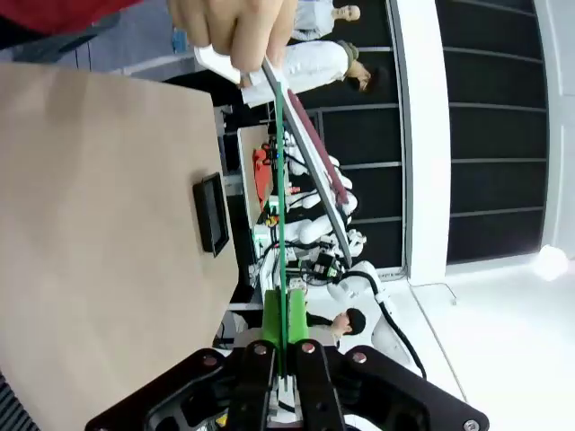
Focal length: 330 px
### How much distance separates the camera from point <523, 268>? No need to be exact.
4.4 metres

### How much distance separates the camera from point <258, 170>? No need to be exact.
2.2 metres

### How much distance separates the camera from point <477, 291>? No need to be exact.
4.2 metres

